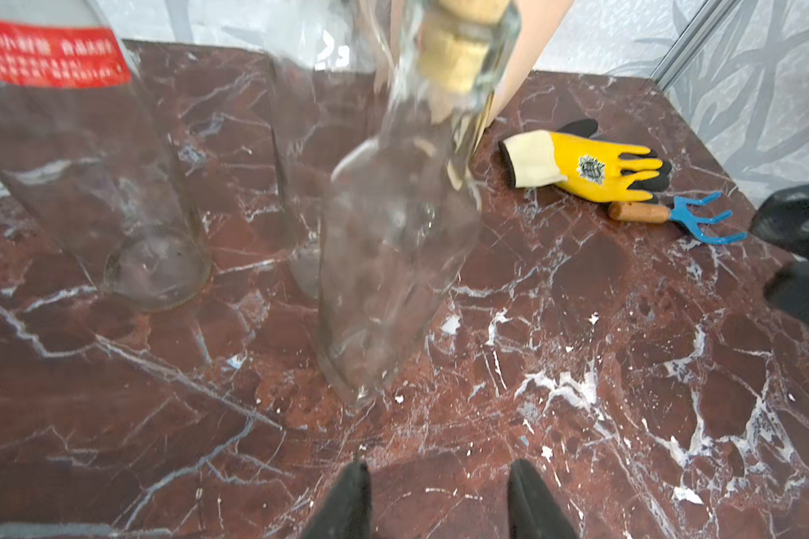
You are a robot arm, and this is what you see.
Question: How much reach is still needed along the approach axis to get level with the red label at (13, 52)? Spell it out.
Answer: ninety millimetres

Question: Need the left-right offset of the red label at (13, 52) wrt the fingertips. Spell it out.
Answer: left one hundred fifty-two millimetres

